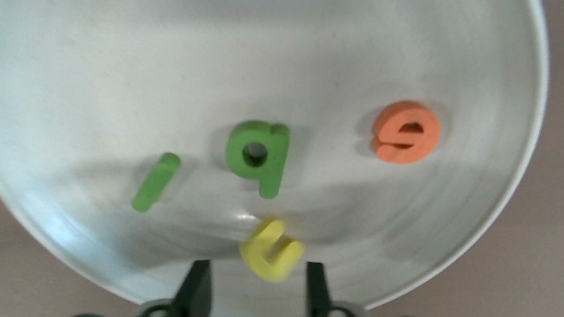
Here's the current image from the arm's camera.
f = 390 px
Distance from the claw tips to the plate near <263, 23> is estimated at 11 cm.
